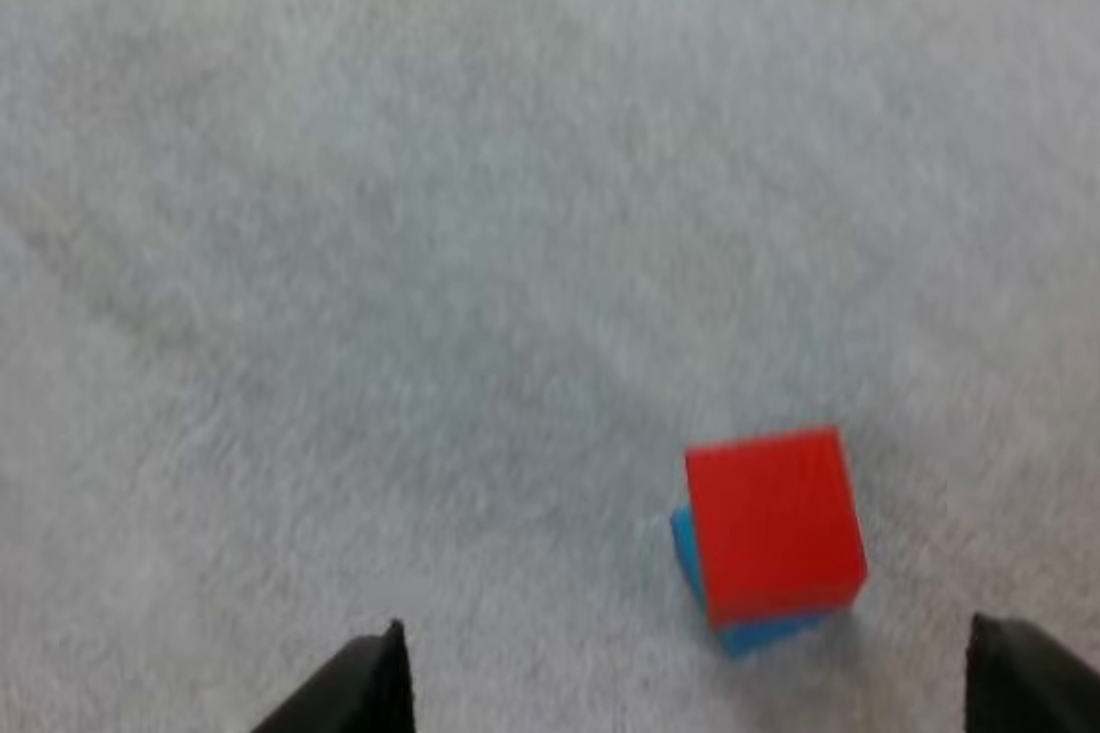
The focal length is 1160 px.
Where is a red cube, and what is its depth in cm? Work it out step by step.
Location: (778, 535)
Opposite edges: (762, 437), (791, 612)
Apparent size = sqrt((791 - 762)**2 + (612 - 437)**2) = 177 px
Actual size ~ 4.6 cm
Depth = focal length * actual size / apparent size = 1160 * 4.6 / 177 = 30.1 cm
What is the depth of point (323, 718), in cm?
9.1
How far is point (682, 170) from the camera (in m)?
0.407
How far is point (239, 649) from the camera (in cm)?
36.3
